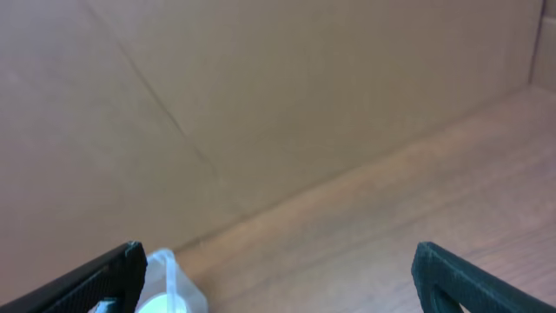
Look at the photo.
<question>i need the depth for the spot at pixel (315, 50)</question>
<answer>453 mm</answer>
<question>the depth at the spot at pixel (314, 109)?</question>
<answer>513 mm</answer>
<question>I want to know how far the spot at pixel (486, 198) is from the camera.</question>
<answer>455 mm</answer>
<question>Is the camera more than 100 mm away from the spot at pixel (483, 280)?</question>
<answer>no</answer>
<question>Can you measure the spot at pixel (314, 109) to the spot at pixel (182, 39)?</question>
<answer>245 mm</answer>
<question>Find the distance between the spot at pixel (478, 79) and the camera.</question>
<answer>555 mm</answer>
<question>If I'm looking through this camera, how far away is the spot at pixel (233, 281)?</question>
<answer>534 mm</answer>
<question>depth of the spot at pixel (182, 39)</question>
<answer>399 mm</answer>
